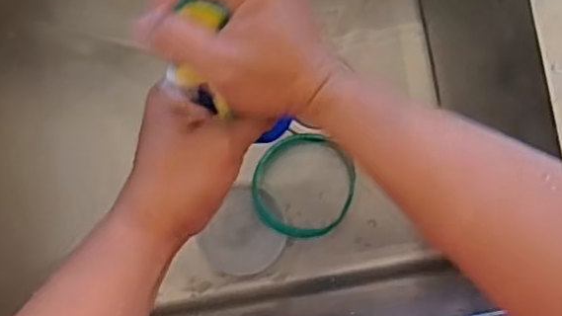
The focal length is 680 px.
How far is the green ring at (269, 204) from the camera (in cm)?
83.0
